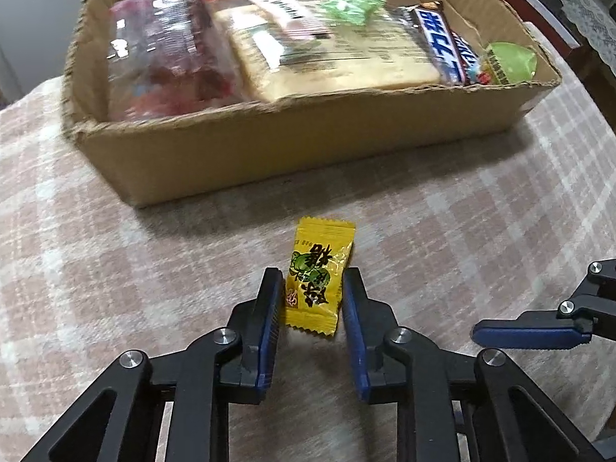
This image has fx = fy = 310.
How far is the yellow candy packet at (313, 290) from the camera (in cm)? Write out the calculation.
Physical size ≈ 4.6 cm
Edges: (306, 329), (327, 219)
Size in pixels = √((327 − 306)² + (329 − 219)²) = 112 px
Distance from the camera = focal length × physical size / size in pixels = 310 × 4.6 / 112 = 12.7 cm
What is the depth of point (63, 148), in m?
0.128
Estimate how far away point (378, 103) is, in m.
0.099
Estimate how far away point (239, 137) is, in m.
0.095
